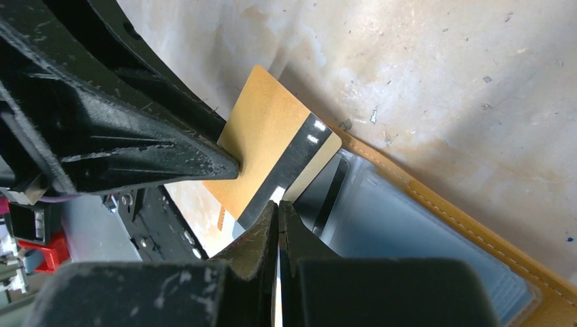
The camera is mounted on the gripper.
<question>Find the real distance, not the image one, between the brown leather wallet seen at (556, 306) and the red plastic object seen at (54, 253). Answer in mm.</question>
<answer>864 millimetres</answer>
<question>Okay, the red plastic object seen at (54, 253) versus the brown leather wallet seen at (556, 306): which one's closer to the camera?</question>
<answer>The brown leather wallet</answer>
